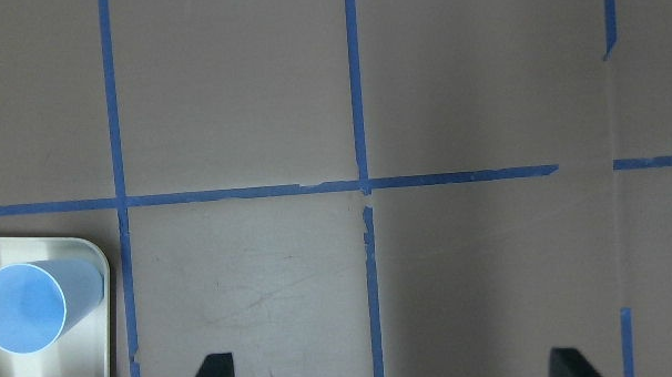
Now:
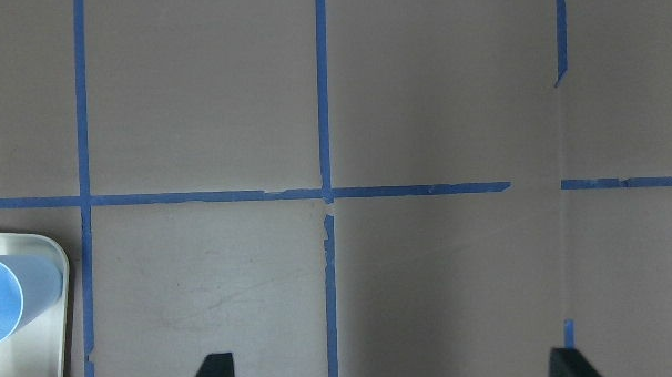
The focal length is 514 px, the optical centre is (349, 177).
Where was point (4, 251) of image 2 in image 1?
[45, 255]
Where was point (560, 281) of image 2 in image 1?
[615, 267]
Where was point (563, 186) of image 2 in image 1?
[616, 167]
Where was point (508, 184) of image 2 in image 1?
[555, 167]
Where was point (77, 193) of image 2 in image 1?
[112, 195]
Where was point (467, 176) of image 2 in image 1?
[511, 161]
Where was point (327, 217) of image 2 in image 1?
[366, 210]
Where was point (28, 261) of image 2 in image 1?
[68, 265]
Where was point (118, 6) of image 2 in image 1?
[142, 2]
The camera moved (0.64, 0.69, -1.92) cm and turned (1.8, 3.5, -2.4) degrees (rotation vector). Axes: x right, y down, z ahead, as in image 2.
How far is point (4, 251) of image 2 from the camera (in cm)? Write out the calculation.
Match in image 1: (45, 255)
Lens distortion: small
With the camera's turn undone = (45, 255) rotated by (-1.8, -3.5, 2.4) degrees = (-4, 261)
Parallax in y = 261 - 251 = 10 px
Pixels from centre = 261 - 177 = 84 px
Depth = (focal length * move down - pixels from centre * move ahead) / parallax = (514 * 0.69 - 84 * (-1.92)) / 10 = (354.66 - (-161.28)) / 10 = 515.94 / 10 = 51.6 cm
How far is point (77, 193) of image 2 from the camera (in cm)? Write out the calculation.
Match in image 1: (112, 195)
Lens distortion: small
With the camera's turn undone = (112, 195) rotated by (-1.8, -3.5, 2.4) degrees = (72, 201)
Parallax in y = 201 - 193 = 8 px, too small to triangulate
Depth by eye ≈ 51.2 cm
